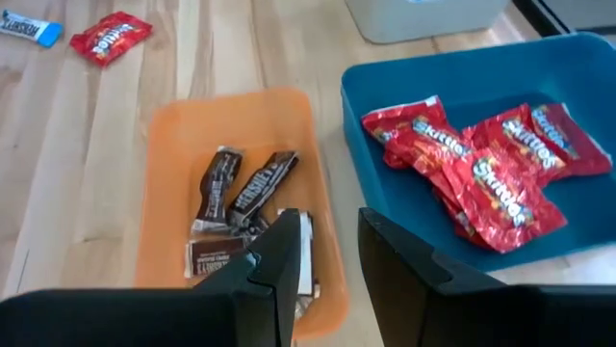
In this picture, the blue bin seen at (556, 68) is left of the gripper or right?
right

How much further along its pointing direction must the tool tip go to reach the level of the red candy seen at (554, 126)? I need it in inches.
roughly 8.0 in

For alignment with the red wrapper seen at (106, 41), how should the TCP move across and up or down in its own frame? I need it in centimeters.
left 25.2 cm; up 7.1 cm

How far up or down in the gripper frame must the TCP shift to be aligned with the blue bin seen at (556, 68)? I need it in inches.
up 1.7 in

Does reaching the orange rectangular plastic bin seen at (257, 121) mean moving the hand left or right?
left

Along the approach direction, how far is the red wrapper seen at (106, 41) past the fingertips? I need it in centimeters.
roughly 30.6 cm

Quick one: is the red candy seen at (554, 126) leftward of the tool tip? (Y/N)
N

